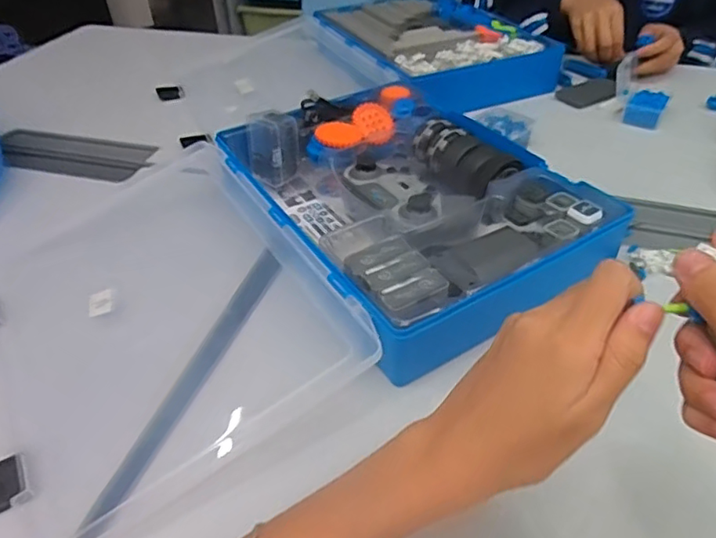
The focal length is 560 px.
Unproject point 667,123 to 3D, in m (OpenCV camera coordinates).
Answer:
(0.419, -0.197, 0.758)

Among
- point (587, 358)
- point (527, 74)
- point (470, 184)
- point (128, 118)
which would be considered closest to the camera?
point (587, 358)

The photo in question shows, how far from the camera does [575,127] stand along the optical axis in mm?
762

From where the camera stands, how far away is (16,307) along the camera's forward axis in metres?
0.509

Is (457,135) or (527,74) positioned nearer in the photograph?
(457,135)

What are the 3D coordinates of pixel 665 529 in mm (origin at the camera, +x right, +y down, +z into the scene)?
(194, 164, 353)

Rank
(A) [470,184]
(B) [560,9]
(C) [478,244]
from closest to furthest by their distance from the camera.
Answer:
1. (C) [478,244]
2. (A) [470,184]
3. (B) [560,9]

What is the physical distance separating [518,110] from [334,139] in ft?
1.077

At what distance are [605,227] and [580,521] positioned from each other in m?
0.239

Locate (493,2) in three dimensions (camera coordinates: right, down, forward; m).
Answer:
(0.247, -0.484, 1.019)

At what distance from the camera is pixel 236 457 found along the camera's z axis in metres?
0.385

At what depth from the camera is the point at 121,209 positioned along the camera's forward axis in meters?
0.584

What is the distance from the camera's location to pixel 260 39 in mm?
1061

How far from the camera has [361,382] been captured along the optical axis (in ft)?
1.389

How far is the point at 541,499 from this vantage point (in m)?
0.371

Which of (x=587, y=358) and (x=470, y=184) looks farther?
(x=470, y=184)

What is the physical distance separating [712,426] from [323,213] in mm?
438

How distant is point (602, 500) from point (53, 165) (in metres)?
0.759

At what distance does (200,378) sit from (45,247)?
9.41 inches

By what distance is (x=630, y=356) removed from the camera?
0.810 feet

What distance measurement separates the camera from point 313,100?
66.0cm

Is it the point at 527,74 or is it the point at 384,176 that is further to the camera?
the point at 527,74

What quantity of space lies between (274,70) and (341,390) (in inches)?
33.33
